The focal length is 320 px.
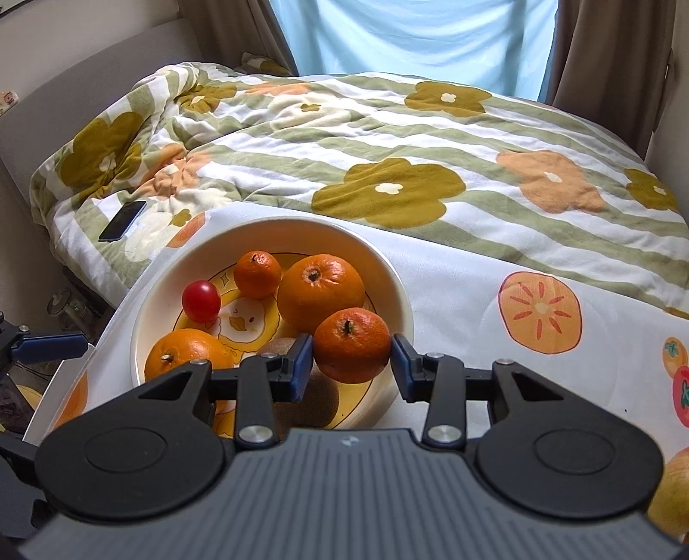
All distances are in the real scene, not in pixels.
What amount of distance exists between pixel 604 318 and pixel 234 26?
5.744ft

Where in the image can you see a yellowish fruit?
[671,496]

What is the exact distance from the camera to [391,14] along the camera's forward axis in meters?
1.060

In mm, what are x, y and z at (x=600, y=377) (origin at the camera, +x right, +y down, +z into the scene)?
(197, 87, 181)

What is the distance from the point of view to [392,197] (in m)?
0.596

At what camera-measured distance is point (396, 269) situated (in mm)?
263

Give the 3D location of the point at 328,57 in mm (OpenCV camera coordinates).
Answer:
(-95, -987, 1299)

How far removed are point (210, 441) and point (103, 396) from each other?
0.237 metres

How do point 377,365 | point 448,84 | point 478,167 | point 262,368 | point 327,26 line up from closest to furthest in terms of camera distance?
point 262,368
point 377,365
point 478,167
point 448,84
point 327,26

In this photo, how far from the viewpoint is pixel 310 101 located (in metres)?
0.912

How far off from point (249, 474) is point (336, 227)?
8.33 inches

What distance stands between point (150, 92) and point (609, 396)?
1095 millimetres

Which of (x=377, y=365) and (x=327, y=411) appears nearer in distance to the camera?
(x=377, y=365)

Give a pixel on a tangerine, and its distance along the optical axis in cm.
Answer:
(352,345), 12.3 cm

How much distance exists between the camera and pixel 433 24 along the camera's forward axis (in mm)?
1044

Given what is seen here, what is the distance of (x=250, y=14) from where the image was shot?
3.656ft

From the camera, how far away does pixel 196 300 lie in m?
0.218

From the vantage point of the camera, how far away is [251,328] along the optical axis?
22.7 cm
